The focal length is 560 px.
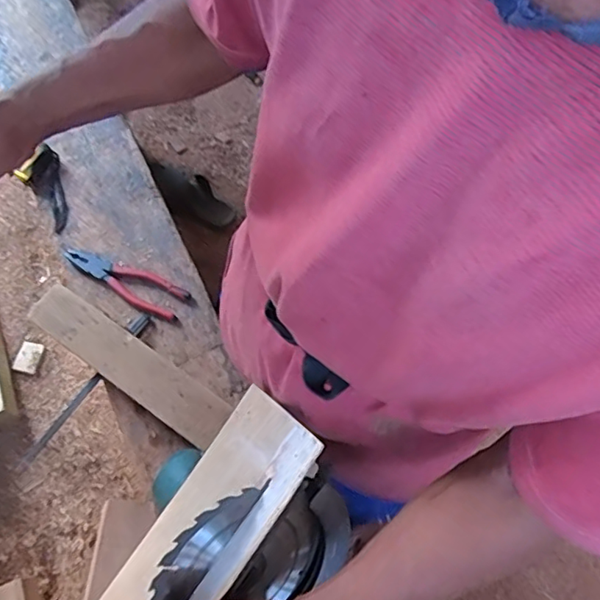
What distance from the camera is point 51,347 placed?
913 millimetres

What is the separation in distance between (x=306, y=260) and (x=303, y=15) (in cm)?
13.9

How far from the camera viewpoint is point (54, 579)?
775 mm

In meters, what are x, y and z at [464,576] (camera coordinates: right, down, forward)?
(0.117, 0.197, 0.400)

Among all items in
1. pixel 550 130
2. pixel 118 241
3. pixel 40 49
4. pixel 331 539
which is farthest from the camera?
pixel 40 49

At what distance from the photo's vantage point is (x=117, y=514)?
756 millimetres

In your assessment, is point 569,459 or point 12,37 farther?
point 12,37

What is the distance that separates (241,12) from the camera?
1.275ft

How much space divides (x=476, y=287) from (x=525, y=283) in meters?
0.026

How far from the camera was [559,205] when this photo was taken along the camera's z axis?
22.1 cm

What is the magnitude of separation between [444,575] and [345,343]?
18.5 centimetres

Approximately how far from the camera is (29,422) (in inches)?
34.03

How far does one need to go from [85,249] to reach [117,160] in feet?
0.532

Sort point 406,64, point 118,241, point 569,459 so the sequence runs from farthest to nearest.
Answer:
point 118,241 → point 569,459 → point 406,64

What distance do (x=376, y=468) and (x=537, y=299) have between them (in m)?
0.368

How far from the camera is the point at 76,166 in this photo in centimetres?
88.6

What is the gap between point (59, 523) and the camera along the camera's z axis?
80.7 cm

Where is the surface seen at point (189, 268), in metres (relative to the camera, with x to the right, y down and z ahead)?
(-0.161, -0.046, 0.814)

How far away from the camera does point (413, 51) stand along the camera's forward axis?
235 millimetres

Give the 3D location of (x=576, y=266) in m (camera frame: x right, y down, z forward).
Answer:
(0.114, -0.014, 0.231)

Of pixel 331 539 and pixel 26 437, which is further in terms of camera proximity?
pixel 26 437

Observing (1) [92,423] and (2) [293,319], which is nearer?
(2) [293,319]

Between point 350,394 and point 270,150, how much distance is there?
0.731ft
